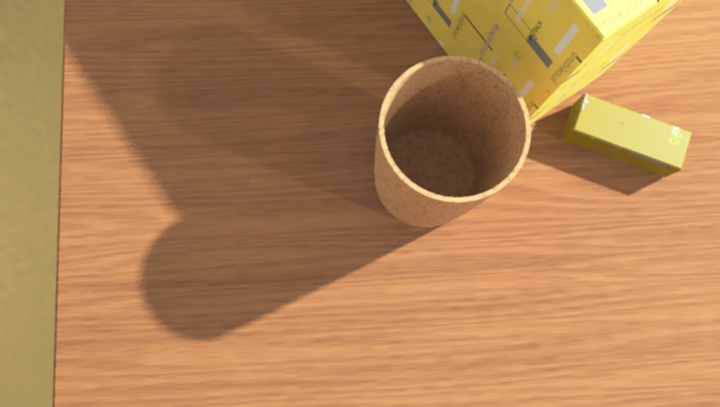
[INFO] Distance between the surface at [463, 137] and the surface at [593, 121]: 7 centimeters
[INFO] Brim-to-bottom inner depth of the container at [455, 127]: 8 centimeters
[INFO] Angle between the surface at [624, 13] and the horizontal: 0°
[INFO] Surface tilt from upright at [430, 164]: 90°
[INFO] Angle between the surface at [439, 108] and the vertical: 2°
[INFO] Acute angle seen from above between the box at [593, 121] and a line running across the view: 21°
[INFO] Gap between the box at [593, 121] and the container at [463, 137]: 5 centimeters
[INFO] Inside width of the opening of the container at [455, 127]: 6 centimeters
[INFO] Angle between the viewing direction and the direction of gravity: 11°
